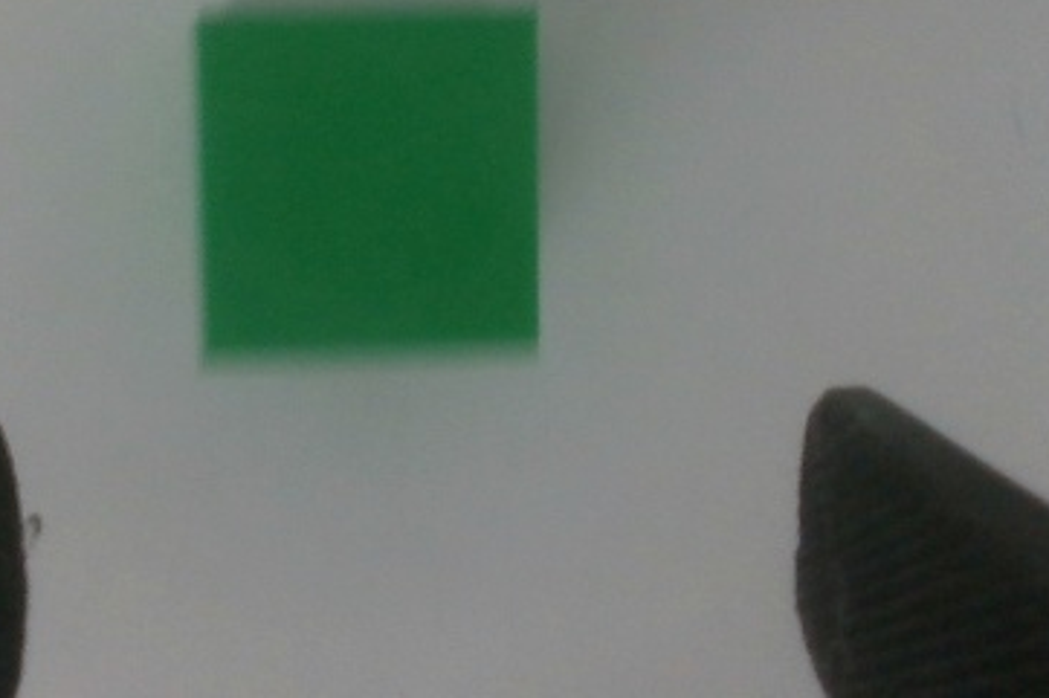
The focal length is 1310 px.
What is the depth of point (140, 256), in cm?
23.4
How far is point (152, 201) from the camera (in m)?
0.233
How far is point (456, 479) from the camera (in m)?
0.240
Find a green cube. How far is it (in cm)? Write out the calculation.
Location: (369, 204)
Edges: (366, 10), (371, 349)
Size in pixels = √((371 - 366)² + (349 - 10)²) = 339 px
Real size ≈ 4.7 cm
Depth = focal length × real size / size in pixels = 1310 × 4.7 / 339 = 18.2 cm
